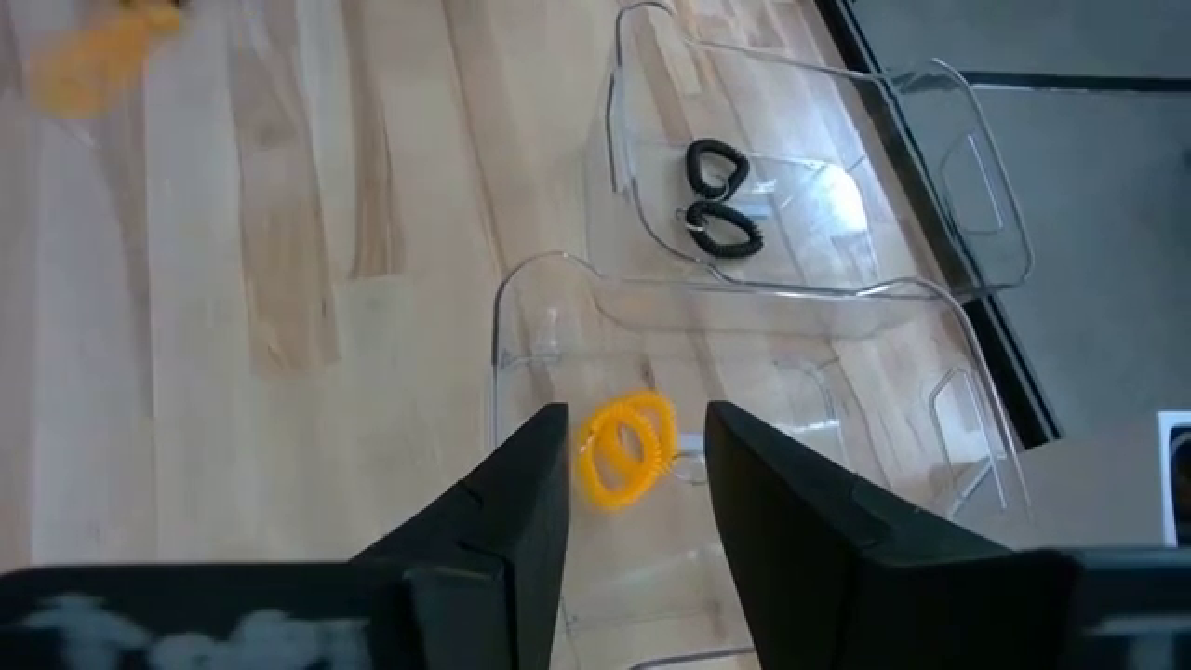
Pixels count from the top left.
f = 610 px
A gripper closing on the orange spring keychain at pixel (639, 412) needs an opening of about 6.9 cm.
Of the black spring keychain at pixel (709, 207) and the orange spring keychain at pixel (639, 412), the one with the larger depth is the black spring keychain.
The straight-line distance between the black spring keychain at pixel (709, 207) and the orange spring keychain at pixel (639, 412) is 16.2 cm.
